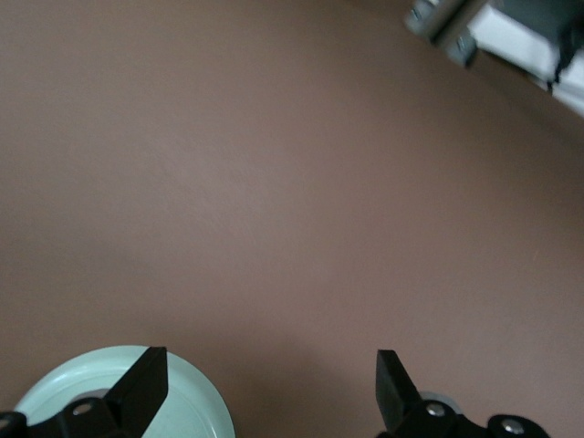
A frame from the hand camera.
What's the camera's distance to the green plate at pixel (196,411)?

27.7 cm

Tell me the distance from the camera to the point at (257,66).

32.5 cm

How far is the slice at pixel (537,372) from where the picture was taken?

The camera can't see the slice from here.

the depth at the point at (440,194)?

33.8 cm

